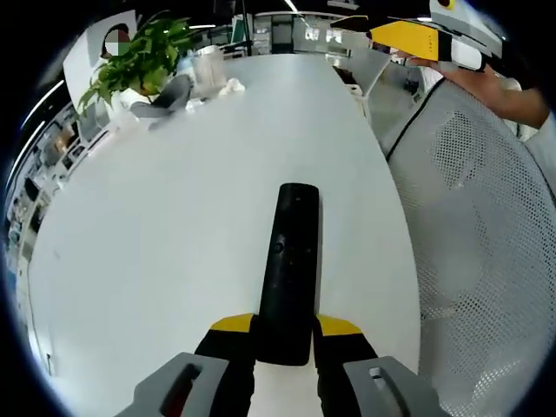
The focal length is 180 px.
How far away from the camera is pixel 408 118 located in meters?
0.176

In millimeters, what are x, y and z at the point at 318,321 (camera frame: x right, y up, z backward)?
(18, -59, -100)

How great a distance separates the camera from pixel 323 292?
0.132 metres

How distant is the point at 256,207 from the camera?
6.84 inches

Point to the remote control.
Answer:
(288, 270)

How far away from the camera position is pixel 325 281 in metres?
0.137

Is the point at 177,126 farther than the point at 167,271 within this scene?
Yes

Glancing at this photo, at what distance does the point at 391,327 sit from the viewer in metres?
0.112

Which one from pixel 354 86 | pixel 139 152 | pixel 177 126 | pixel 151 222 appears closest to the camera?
pixel 151 222

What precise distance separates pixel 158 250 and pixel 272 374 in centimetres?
15.3

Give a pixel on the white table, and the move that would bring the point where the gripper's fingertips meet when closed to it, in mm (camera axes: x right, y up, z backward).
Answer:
(157, 227), offset (-140, 46, -40)

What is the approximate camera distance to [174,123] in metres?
0.290

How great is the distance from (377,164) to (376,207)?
70mm

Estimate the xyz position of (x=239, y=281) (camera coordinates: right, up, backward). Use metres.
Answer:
(-0.039, -0.046, -0.138)

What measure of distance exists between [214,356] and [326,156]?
220mm

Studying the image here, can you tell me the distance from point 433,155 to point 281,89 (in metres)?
0.354

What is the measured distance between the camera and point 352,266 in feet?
0.466

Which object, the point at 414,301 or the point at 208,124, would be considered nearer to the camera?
the point at 414,301

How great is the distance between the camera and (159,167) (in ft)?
0.708
